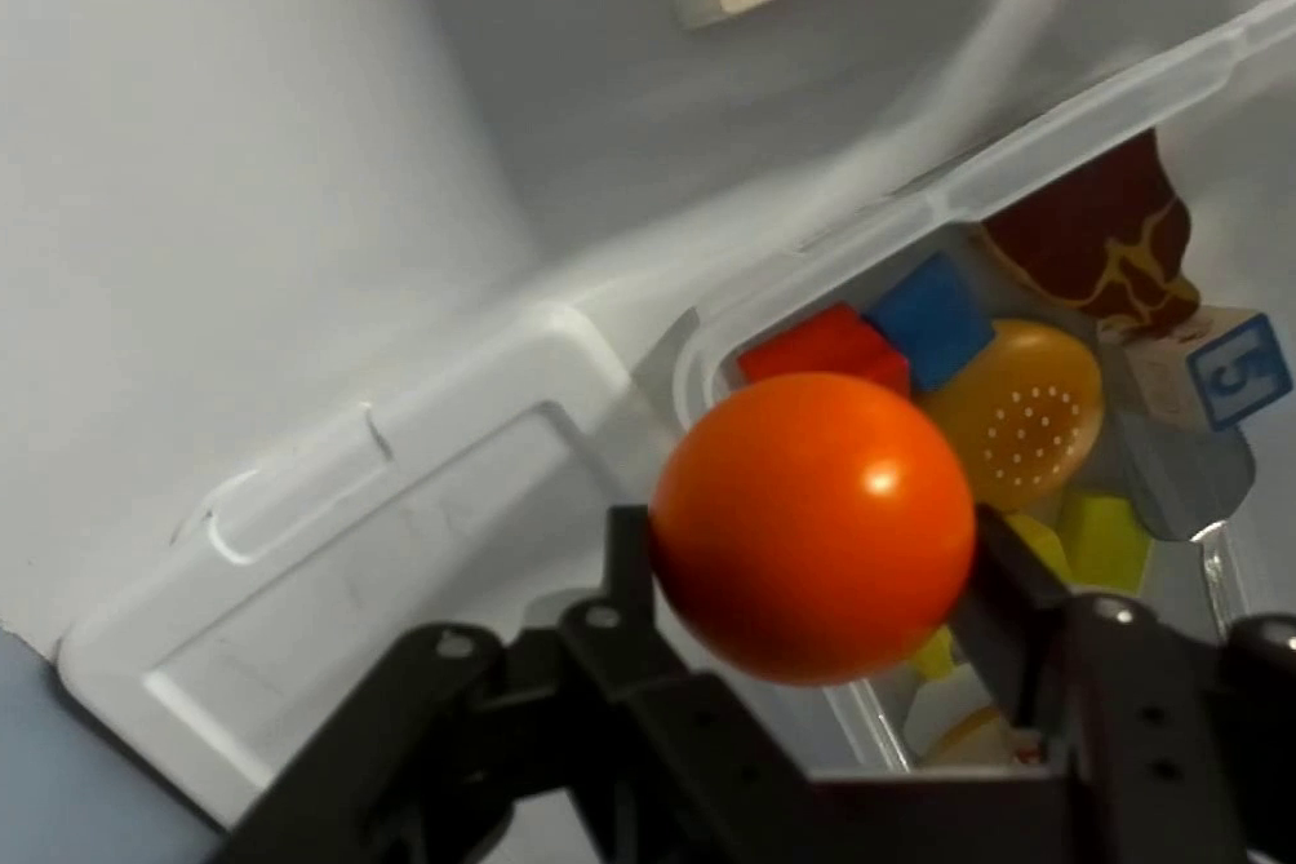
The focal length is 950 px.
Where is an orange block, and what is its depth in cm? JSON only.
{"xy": [815, 548], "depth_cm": 13.9}
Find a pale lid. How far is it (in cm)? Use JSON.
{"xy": [319, 610], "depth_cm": 31.4}
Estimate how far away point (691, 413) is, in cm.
29.9
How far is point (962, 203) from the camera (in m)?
0.26
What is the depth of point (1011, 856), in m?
0.09
